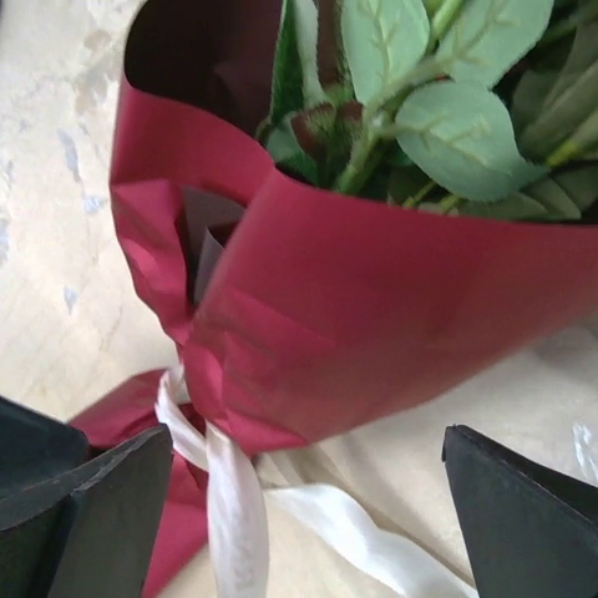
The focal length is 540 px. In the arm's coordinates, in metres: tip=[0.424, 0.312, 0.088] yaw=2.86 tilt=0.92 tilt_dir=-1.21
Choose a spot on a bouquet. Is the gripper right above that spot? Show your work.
Bouquet: pixel (568, 123)
Where the gripper would land: (371, 414)
Gap right in the image: about 0.055 m
Gap up in the image: about 0.085 m
Image right, in the arm's axes = (cos(yaw), sin(yaw)) = (cos(2.86), sin(2.86)) = (-0.961, 0.278)
Image up, in the arm's axes = (-sin(yaw), cos(yaw)) = (-0.278, -0.961)
Move = gap right * image right + gap up * image up = 0.055 * (-0.961, 0.278) + 0.085 * (-0.278, -0.961) = (-0.076, -0.066) m
New position = tip + move = (0.424, 0.312) + (-0.076, -0.066) = (0.348, 0.246) m
Distance to move = sqrt((-0.076)^2 + (-0.066)^2) = 0.101 m
Lined up (within 0.02 m)? 0.101 >= 0.02, so no
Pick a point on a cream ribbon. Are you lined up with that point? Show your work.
Cream ribbon: pixel (323, 507)
Where the gripper would land: (371, 414)
Gap right in the image: about -0.052 m
Gap up in the image: about -0.059 m
Image right, in the arm's axes = (cos(yaw), sin(yaw)) = (cos(2.86), sin(2.86)) = (-0.961, 0.278)
Image up, in the arm's axes = (-sin(yaw), cos(yaw)) = (-0.278, -0.961)
Move = gap right * image right + gap up * image up = -0.052 * (-0.961, 0.278) + (-0.059) * (-0.278, -0.961) = (0.066, 0.042) m
New position = tip + move = (0.424, 0.312) + (0.066, 0.042) = (0.490, 0.354) m
Distance to move = sqrt(0.066^2 + 0.042^2) = 0.078 m
Lined up (within 0.02 m)? 0.078 >= 0.02, so no
